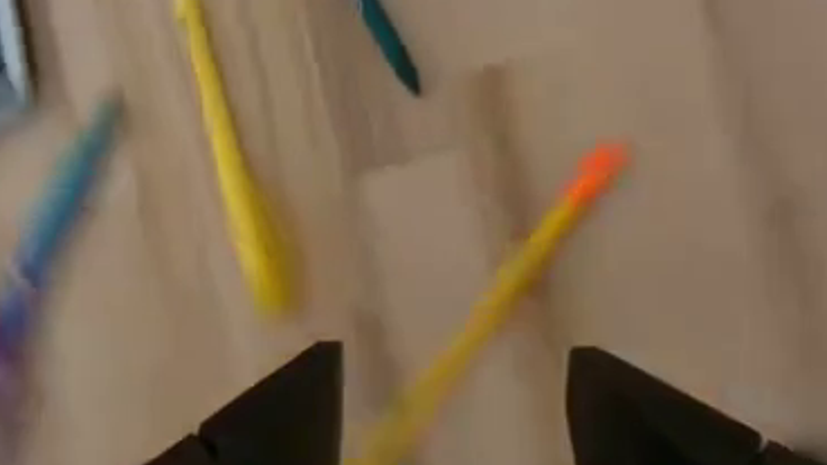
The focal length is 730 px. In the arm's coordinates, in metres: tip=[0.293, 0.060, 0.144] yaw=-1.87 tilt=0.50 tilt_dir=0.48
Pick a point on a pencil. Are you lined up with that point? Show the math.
Pencil: pixel (470, 324)
Going straight down, the gripper lands at: (594, 310)
Offset right in the image: about -0.044 m
Offset up in the image: about -0.005 m
Image right, in the arm's axes = (cos(yaw), sin(yaw)) = (cos(-1.87), sin(-1.87)) = (-0.295, -0.956)
Image up, in the arm's axes = (-sin(yaw), cos(yaw)) = (0.956, -0.295)
Move = offset right * image right + offset up * image up = -0.044 * (-0.295, -0.956) + (-0.005) * (0.956, -0.295) = (0.008, 0.044) m
Target = tip + move = (0.293, 0.060) + (0.008, 0.044) = (0.301, 0.104) m
Distance to move = sqrt(0.008^2 + 0.044^2) = 0.045 m
Lined up (within 0.02 m)? 0.045 >= 0.02, so no
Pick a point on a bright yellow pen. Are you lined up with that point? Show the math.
Bright yellow pen: pixel (230, 151)
Going straight down, the gripper lands at: (594, 310)
Offset right in the image: about -0.136 m
Offset up in the image: about 0.062 m
Image right, in the arm's axes = (cos(yaw), sin(yaw)) = (cos(-1.87), sin(-1.87)) = (-0.295, -0.956)
Image up, in the arm's axes = (-sin(yaw), cos(yaw)) = (0.956, -0.295)
Move = offset right * image right + offset up * image up = -0.136 * (-0.295, -0.956) + 0.062 * (0.956, -0.295) = (0.099, 0.112) m
Target = tip + move = (0.293, 0.060) + (0.099, 0.112) = (0.392, 0.172) m
Distance to move = sqrt(0.099^2 + 0.112^2) = 0.149 m
Lined up (within 0.02 m)? 0.149 >= 0.02, so no
